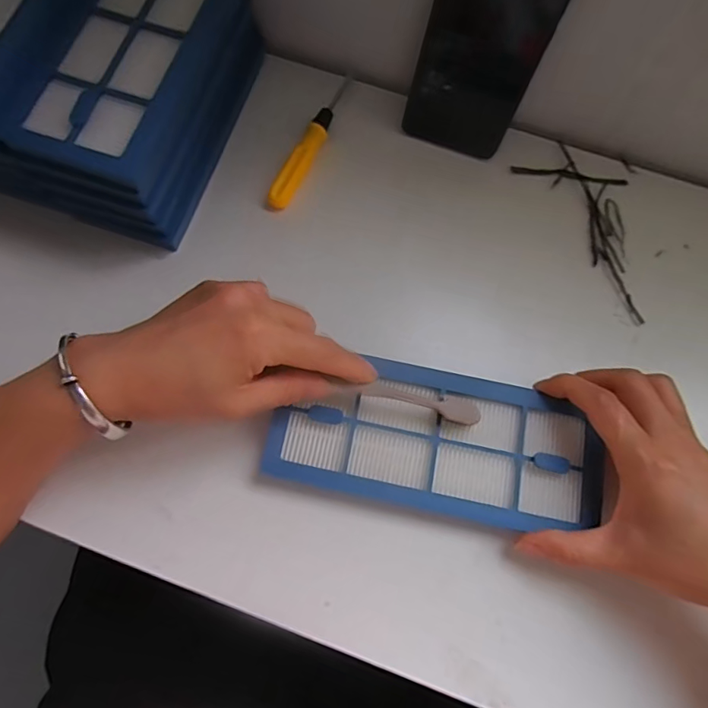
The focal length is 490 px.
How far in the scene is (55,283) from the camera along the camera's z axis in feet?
2.21

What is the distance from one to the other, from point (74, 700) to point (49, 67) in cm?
57.4

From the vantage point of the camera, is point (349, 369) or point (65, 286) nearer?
point (349, 369)

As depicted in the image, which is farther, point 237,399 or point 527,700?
point 527,700

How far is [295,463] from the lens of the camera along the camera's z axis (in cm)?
31.0

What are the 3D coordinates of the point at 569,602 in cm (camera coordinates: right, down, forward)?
(13.3, 15.3, 31.3)

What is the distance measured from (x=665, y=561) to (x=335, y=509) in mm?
180

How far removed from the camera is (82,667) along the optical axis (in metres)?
0.50

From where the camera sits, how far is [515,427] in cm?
32.0

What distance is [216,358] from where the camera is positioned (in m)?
0.24

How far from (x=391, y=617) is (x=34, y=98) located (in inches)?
14.85

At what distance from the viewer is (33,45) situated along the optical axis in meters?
0.27

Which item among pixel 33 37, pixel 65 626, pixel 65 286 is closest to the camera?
pixel 33 37

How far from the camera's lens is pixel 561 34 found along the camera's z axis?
1.027 feet

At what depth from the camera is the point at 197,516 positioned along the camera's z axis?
30.9cm

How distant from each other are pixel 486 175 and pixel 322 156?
13.2 cm

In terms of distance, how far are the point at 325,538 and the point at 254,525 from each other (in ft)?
0.15

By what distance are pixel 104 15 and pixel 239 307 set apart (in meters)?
0.23

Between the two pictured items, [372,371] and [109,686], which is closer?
[372,371]

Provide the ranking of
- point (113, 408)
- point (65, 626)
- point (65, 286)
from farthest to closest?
1. point (65, 286)
2. point (65, 626)
3. point (113, 408)

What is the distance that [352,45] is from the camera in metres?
0.39

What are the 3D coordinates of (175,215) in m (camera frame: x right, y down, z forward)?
(-0.127, -0.099, 0.341)

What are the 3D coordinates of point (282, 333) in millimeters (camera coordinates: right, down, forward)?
(-38, -11, 256)
